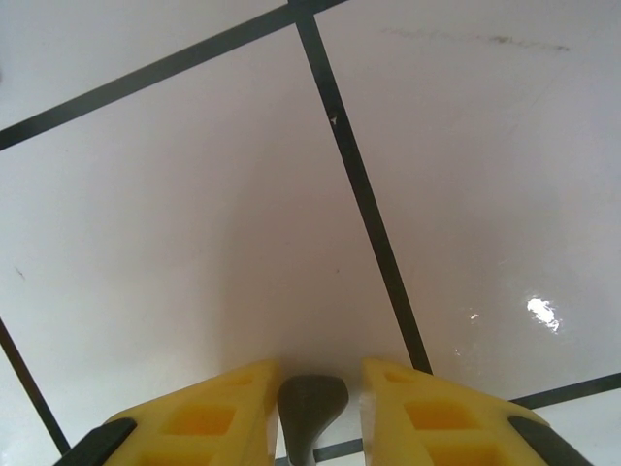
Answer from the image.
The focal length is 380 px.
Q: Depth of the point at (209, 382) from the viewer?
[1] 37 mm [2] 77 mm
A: 2
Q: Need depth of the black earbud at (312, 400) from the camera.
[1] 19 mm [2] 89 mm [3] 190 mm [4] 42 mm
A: 2
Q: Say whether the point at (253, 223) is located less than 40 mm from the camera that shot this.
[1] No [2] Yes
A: 1
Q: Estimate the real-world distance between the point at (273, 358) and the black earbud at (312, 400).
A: 14 mm
